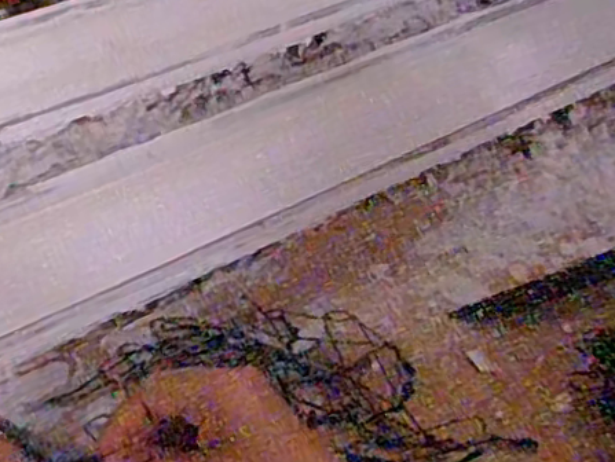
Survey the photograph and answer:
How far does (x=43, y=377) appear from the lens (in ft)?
1.623

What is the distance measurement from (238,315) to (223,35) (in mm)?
296

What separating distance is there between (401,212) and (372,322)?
0.345 ft

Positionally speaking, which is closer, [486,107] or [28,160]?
[28,160]

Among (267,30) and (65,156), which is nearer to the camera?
(65,156)

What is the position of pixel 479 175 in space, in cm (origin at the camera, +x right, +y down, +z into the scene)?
(13.9, -4.5, 63.4)

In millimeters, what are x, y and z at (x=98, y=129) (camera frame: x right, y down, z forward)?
(-169, -81, 628)

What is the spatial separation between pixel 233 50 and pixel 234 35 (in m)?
0.013

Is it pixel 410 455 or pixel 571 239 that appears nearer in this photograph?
pixel 410 455

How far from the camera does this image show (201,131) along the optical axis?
63.1 centimetres

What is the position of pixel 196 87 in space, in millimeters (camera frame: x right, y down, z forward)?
(-95, -122, 664)

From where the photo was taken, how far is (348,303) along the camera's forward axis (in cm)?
54.8

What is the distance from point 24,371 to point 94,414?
5.8 centimetres

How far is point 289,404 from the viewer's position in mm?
483

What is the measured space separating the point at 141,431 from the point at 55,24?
0.398 metres

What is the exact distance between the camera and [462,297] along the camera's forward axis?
0.552 meters

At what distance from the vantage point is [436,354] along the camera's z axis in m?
0.524

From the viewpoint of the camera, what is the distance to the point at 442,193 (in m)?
0.624

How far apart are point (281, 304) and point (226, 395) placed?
7.9cm

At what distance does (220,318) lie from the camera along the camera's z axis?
0.529 m

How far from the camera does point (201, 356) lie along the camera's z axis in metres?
0.508

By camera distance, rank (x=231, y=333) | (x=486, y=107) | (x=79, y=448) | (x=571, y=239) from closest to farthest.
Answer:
(x=79, y=448) < (x=231, y=333) < (x=571, y=239) < (x=486, y=107)

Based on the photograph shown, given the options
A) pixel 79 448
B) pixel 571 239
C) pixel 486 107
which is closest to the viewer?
pixel 79 448
